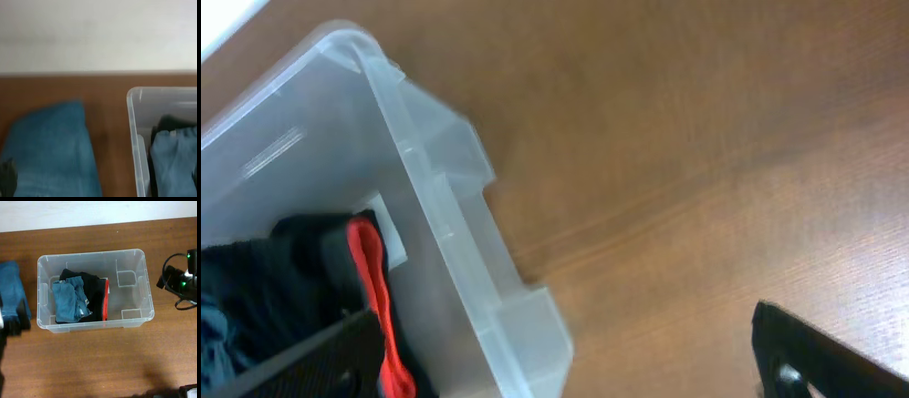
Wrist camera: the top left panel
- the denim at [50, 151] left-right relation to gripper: Left.
